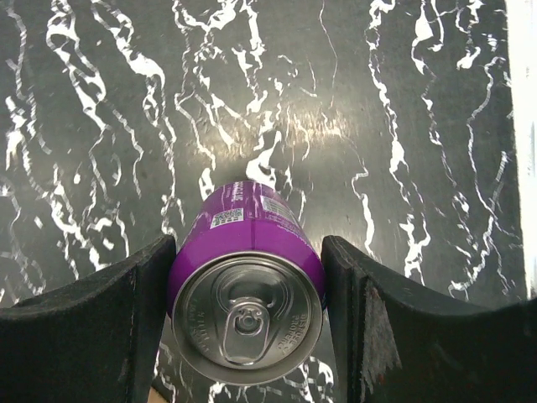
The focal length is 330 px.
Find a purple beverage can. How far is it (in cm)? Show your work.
Location: (247, 280)
Endpoints: (169, 278), (324, 287)
Apparent size = √((324 − 169)² + (287 − 278)²) = 155 px
True size ≈ 5.8 cm
Depth = focal length × true size / apparent size = 330 × 5.8 / 155 = 12.3 cm
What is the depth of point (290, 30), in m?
0.283
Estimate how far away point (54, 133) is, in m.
0.299
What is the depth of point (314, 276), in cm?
12.3
